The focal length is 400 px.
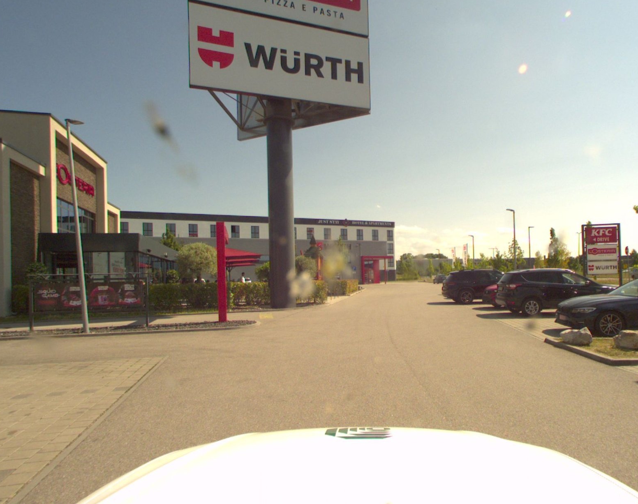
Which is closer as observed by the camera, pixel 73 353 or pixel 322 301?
pixel 73 353

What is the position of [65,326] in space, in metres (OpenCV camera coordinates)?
(-8.48, 2.54, 14.16)

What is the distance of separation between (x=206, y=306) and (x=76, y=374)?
1195 centimetres

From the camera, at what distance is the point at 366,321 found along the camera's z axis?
1319cm

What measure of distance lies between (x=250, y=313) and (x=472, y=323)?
8.89 metres

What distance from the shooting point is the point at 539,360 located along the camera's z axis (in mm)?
6648

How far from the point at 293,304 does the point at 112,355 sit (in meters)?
10.9

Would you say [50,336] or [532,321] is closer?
[50,336]

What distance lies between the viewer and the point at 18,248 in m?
18.8

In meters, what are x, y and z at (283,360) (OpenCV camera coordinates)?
(-0.64, 2.01, 7.42)

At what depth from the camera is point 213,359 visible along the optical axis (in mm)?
7661

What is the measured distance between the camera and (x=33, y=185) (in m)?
20.3

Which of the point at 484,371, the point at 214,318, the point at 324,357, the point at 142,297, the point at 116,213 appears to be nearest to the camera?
the point at 484,371

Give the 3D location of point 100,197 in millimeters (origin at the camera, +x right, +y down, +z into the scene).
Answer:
(-14387, -3468, 28247)

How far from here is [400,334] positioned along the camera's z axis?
10.1 m

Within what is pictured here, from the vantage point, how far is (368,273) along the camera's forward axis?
66.1 meters

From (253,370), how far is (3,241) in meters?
15.9

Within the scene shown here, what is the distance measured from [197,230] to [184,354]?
77.6 metres

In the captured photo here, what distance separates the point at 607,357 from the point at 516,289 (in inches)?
300

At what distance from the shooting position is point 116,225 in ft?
104

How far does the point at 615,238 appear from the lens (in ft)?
83.1

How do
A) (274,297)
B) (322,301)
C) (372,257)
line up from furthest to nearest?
1. (372,257)
2. (322,301)
3. (274,297)

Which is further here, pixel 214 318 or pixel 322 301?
pixel 322 301
